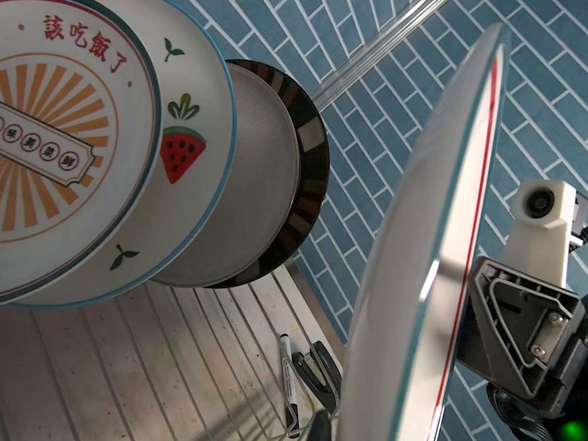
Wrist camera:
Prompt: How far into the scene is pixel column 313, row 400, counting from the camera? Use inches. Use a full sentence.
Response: Looking through the camera, pixel column 313, row 400 is about 18.3in away.

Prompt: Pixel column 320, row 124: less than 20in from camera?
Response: Yes.

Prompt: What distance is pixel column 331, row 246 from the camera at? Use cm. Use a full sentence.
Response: Along the camera's viewing axis, pixel column 331, row 246 is 74.6cm out.

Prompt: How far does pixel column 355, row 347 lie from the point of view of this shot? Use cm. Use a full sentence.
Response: Along the camera's viewing axis, pixel column 355, row 347 is 7.3cm out.

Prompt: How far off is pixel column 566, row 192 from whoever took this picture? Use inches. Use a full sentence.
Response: The depth of pixel column 566, row 192 is 8.0in.

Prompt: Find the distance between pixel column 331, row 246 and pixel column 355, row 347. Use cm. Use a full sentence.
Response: Measured point to point, pixel column 331, row 246 and pixel column 355, row 347 are 67.8cm apart.

